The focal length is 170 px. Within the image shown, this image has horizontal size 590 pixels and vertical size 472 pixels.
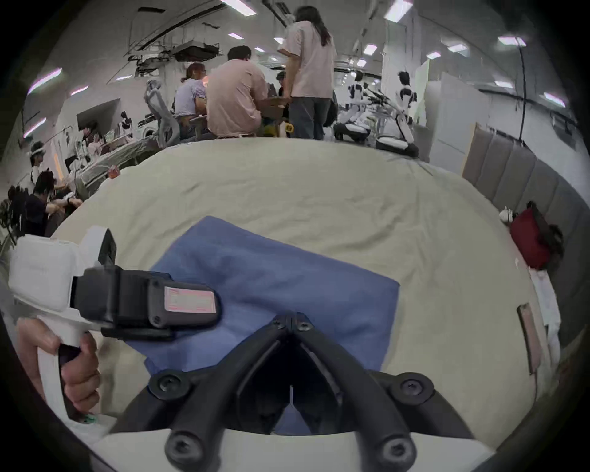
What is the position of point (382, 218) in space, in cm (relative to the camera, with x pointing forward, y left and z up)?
(31.4, -17.2, 3.5)

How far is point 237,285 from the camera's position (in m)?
0.185

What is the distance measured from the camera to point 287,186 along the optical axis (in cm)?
39.2

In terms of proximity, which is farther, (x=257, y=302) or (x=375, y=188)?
(x=375, y=188)

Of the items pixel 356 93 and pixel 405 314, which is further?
pixel 356 93

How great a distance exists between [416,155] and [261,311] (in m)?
3.080

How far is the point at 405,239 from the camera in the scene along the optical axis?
270 millimetres

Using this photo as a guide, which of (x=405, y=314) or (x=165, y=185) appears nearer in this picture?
(x=405, y=314)

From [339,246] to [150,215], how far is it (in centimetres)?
39.9

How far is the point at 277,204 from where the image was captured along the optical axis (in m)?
0.333

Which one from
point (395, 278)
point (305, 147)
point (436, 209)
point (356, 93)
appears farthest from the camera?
point (356, 93)

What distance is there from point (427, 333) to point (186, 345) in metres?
0.270

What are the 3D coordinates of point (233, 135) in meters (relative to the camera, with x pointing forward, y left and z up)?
(1.158, 0.474, 0.779)

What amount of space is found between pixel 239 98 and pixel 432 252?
4.571ft

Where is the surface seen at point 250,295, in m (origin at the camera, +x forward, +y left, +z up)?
(0.177, 0.047, -0.063)

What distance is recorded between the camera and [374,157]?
667 millimetres

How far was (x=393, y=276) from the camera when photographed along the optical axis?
215mm

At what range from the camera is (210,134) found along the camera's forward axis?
1387 millimetres

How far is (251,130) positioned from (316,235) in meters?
1.332

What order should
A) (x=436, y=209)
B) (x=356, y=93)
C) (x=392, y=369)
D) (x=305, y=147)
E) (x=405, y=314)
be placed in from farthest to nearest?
(x=356, y=93) > (x=305, y=147) > (x=436, y=209) > (x=405, y=314) > (x=392, y=369)

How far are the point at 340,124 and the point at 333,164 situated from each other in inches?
126.15

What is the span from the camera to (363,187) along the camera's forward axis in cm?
41.3

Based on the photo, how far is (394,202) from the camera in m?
0.366
